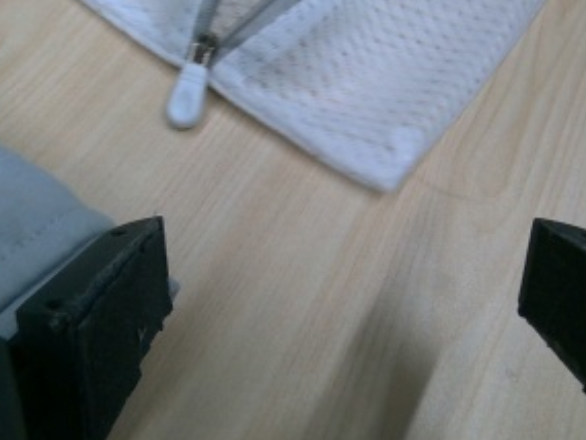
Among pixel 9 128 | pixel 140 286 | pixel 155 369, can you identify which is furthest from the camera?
pixel 9 128

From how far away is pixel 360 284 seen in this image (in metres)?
0.127

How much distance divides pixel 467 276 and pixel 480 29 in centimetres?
10.3

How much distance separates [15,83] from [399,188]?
0.404 feet

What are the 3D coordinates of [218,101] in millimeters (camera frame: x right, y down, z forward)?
(-24, -38, 145)

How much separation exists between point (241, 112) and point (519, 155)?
0.316 feet

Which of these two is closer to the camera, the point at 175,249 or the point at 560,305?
the point at 560,305

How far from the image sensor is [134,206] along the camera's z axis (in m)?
0.127

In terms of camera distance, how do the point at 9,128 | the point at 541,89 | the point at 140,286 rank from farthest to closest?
the point at 541,89
the point at 9,128
the point at 140,286

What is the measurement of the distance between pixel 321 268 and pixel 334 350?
23mm

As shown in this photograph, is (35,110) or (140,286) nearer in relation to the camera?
(140,286)

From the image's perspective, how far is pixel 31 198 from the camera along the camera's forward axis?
3.49 inches

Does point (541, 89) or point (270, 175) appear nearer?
point (270, 175)

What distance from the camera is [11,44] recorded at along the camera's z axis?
143 mm

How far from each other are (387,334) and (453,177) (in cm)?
5.7

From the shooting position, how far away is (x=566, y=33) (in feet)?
0.589

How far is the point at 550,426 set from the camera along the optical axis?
11.8 centimetres

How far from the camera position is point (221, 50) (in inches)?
5.90

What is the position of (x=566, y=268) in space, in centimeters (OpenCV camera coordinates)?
(5.1, 0.9, 8.1)

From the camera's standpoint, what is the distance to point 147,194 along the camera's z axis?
129 millimetres

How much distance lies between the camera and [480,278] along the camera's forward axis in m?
0.132

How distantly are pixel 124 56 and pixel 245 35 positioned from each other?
0.133ft

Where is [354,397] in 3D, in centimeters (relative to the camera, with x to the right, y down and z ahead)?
(1.6, 4.6, 11.5)
